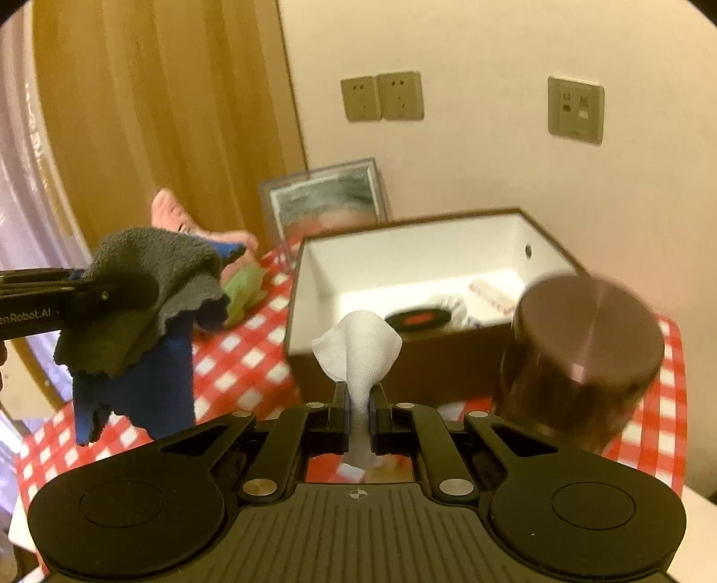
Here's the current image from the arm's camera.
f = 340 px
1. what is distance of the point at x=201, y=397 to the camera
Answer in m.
0.418 m
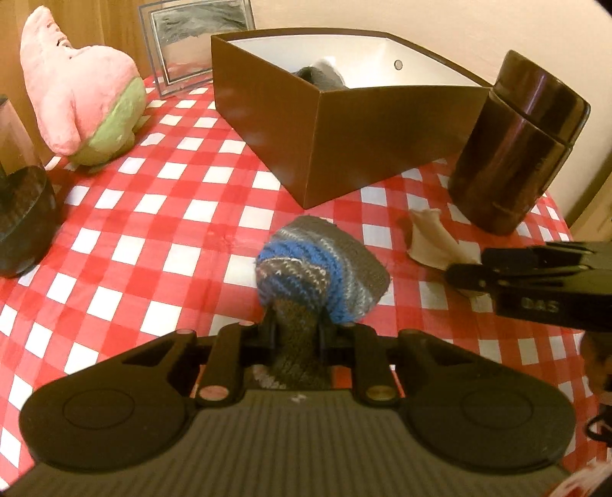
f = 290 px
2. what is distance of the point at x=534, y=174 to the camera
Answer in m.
0.207 m
